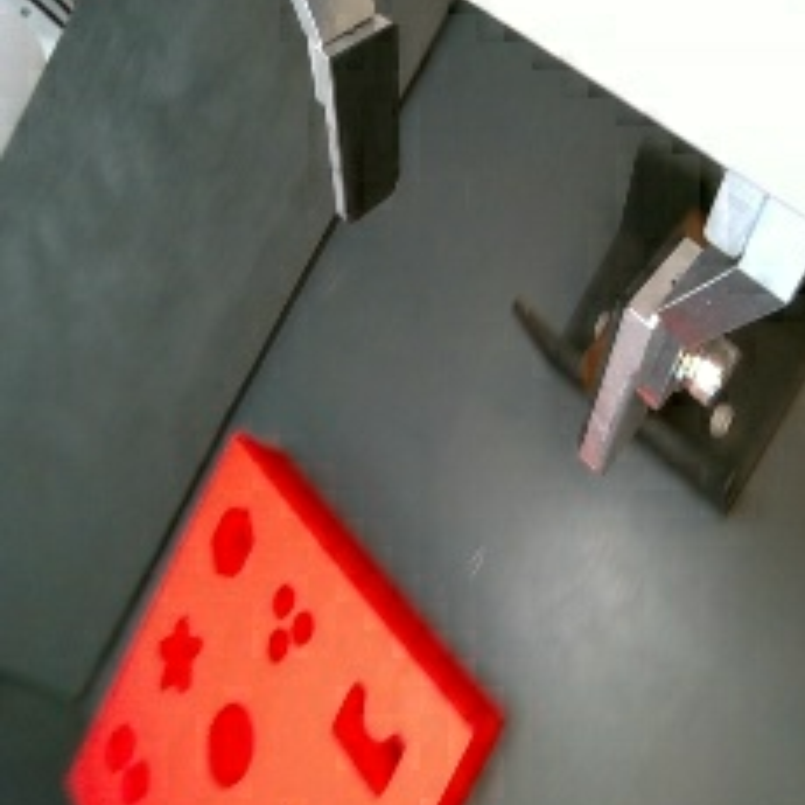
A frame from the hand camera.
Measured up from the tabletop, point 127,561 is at 0.017m.
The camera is 0.325m above the tabletop.
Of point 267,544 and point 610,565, point 267,544 is higher.
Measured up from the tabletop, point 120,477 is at 0.042m.
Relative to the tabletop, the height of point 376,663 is 0.050m.
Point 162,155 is 0.099m above the tabletop.
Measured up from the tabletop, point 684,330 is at 0.222m.
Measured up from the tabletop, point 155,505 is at 0.017m.
